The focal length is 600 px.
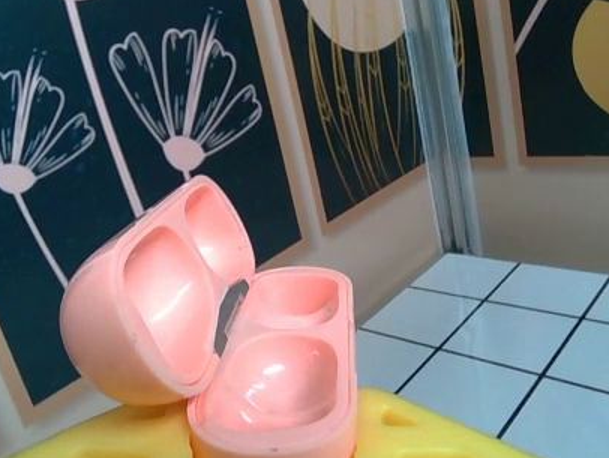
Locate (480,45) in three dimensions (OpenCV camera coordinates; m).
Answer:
(0.214, -0.223, 0.725)

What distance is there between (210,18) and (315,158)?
0.190m

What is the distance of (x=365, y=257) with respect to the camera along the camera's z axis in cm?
71.8

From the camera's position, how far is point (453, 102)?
76.6 cm

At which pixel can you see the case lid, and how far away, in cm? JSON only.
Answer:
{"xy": [155, 292], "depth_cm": 7.9}

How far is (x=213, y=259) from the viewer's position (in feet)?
0.353

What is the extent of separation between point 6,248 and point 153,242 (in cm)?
38.0

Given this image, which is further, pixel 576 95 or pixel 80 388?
pixel 576 95

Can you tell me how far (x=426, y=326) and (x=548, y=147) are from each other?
0.274 meters

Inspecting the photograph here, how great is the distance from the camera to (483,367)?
1.824 ft

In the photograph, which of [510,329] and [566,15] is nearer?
[510,329]

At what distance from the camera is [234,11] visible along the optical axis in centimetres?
54.0

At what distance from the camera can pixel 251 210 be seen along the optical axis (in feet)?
1.899

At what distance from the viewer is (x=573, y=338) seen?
0.567 meters

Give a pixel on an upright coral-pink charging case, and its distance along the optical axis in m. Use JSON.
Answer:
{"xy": [270, 433], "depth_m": 0.069}

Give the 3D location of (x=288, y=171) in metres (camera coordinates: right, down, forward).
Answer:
(-0.017, -0.059, 0.611)

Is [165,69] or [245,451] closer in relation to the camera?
[245,451]

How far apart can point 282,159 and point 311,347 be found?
1.723 ft

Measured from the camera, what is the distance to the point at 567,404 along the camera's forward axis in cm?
49.1
